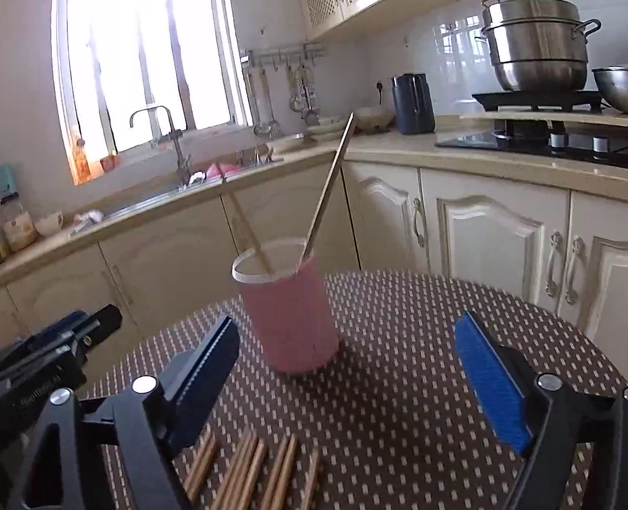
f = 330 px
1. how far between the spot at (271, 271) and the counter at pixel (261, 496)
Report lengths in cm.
Approximately 21.8 cm
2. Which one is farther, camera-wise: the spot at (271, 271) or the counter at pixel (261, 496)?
The spot at (271, 271)
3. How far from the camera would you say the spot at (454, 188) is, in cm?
Approximately 70.1 cm
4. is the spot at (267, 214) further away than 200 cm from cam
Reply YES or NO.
NO
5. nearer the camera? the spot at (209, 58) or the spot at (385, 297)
The spot at (385, 297)
